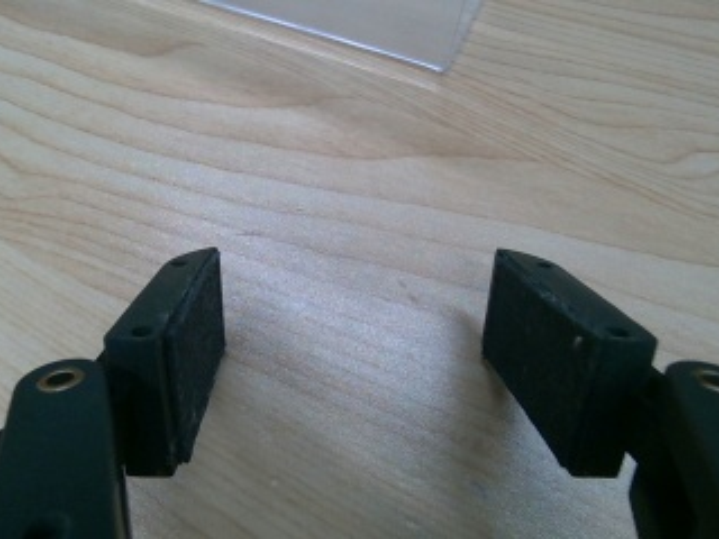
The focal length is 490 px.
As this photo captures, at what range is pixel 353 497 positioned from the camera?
0.311 feet

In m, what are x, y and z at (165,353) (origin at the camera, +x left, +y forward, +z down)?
(0.026, 0.064, 0.011)

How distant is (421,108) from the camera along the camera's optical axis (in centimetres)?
14.7

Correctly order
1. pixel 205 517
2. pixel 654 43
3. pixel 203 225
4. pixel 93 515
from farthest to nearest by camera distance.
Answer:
pixel 654 43 > pixel 203 225 > pixel 205 517 > pixel 93 515

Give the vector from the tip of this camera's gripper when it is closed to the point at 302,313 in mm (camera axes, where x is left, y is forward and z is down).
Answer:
(12, 0, 4)

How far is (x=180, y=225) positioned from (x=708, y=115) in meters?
0.16

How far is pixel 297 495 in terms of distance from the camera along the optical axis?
0.09m

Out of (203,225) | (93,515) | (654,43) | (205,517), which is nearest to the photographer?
(93,515)

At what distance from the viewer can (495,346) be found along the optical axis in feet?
0.34

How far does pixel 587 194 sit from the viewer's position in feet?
0.45

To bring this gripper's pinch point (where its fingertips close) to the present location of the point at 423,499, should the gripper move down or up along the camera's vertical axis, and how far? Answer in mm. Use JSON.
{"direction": "down", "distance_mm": 38}

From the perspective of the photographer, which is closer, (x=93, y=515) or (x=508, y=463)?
(x=93, y=515)

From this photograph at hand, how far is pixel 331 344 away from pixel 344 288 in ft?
0.05

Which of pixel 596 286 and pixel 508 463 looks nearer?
pixel 508 463

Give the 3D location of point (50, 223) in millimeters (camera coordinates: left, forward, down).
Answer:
(79, 119, -12)

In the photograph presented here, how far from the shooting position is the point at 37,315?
4.20 inches

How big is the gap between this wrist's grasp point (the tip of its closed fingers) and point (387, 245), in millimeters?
18

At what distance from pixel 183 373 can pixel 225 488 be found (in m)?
0.04

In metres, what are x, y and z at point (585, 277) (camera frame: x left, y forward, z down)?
(-0.055, 0.124, 0.002)

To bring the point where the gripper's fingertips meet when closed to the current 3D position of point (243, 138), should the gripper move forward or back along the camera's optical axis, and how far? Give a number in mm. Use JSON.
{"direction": "forward", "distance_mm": 24}

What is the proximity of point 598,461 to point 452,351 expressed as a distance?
0.04 meters

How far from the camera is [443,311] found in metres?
0.12

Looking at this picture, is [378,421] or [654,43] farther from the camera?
[654,43]

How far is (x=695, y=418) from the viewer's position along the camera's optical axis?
0.196 ft

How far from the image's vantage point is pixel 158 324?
6.5 centimetres

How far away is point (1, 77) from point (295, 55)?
0.09 metres

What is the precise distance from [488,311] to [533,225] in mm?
39
